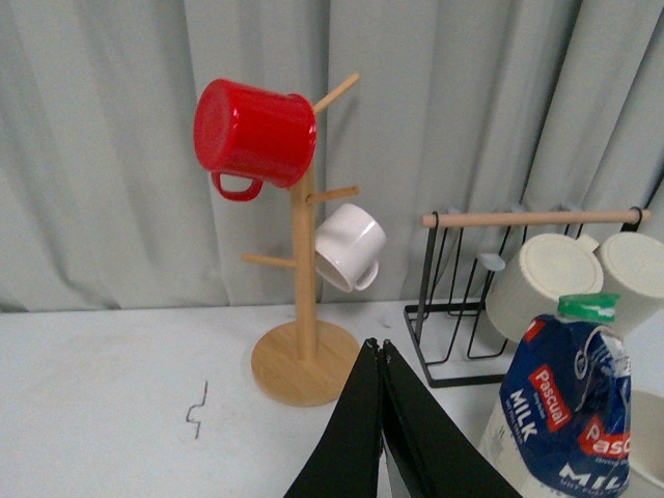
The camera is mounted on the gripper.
Quick one: the milk near (565, 416) nearer the lens than pixel (483, 190)?
=> yes
Which one's further back, pixel (117, 123) or pixel (206, 284)?
=> pixel (206, 284)
What's the depth of pixel (267, 313) in this frame?
=> around 559 millimetres
